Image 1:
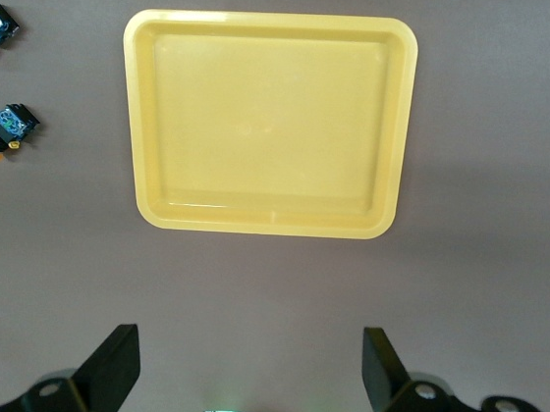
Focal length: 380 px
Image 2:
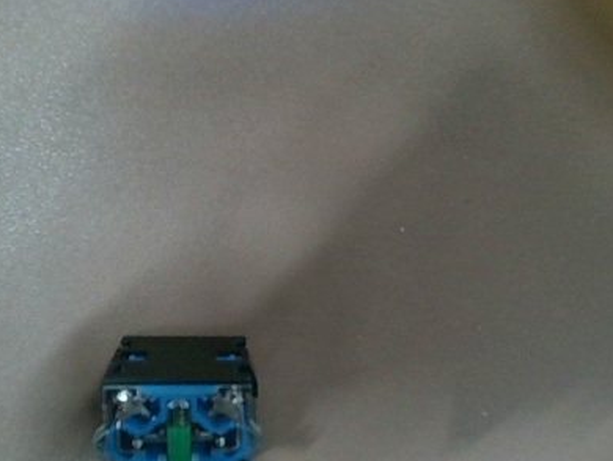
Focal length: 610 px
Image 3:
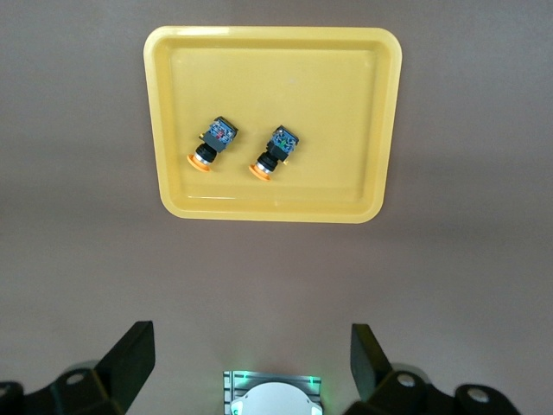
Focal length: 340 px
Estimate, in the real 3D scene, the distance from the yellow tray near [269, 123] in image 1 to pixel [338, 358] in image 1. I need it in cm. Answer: About 37.5 centimetres.
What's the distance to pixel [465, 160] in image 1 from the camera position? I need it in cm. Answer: About 47.9 centimetres.
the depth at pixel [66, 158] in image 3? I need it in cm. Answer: About 51.8 centimetres.
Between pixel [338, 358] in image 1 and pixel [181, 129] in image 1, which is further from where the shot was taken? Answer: Pixel [338, 358] in image 1.
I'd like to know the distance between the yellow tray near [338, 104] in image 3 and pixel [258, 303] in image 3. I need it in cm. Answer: About 36.3 centimetres.
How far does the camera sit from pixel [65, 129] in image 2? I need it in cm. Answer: About 14.3 centimetres.
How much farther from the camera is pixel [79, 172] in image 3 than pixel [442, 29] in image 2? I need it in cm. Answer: 37.6 centimetres.
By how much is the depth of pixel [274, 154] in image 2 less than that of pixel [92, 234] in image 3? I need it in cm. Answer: 41.5 centimetres.
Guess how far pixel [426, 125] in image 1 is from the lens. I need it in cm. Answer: About 46.7 centimetres.
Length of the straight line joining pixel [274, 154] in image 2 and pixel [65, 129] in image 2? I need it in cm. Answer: About 5.0 centimetres.
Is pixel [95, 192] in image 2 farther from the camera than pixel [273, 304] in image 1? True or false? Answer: False.
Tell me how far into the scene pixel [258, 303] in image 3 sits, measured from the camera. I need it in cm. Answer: About 60.1 centimetres.
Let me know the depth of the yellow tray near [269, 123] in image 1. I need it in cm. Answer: About 47.9 centimetres.
